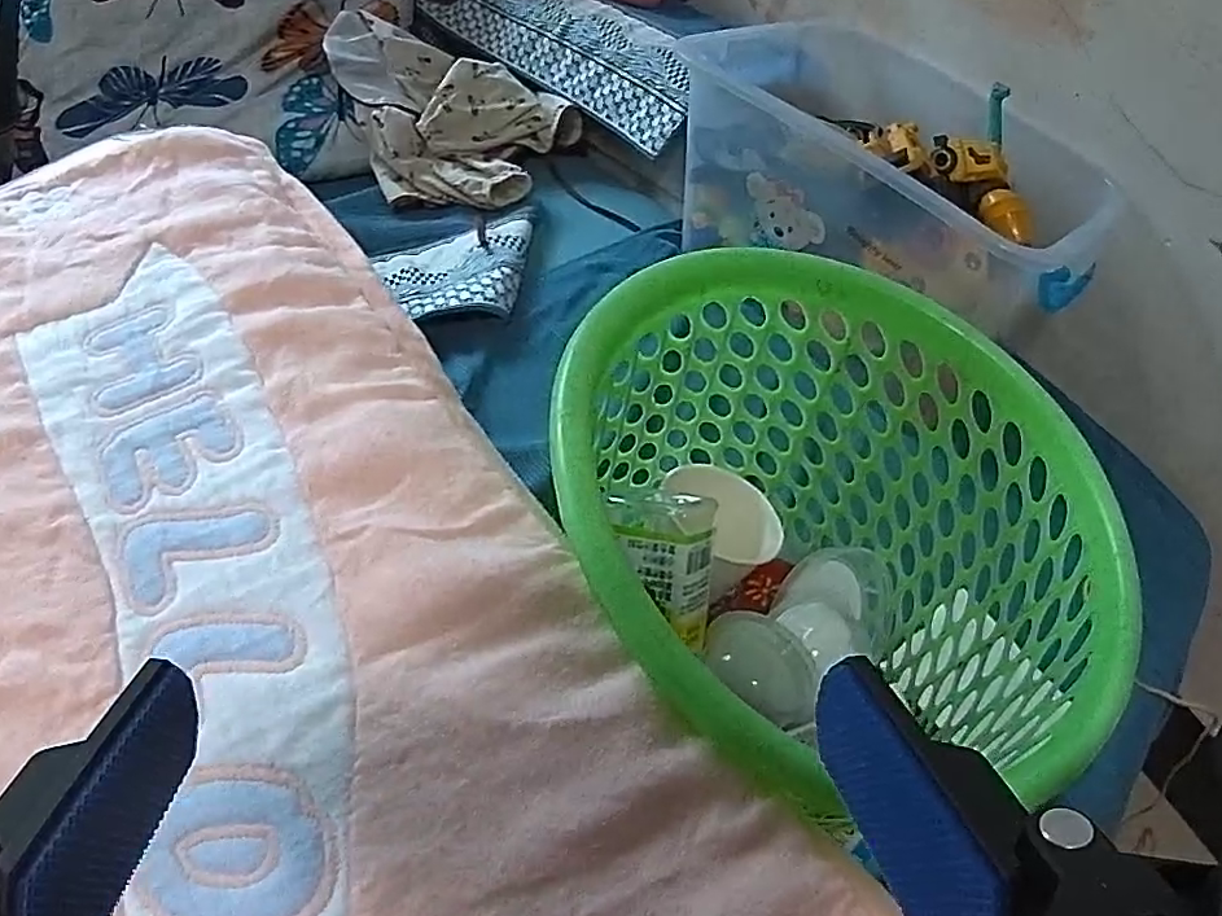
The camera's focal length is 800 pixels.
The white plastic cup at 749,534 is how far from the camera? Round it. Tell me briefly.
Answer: About 0.41 m.
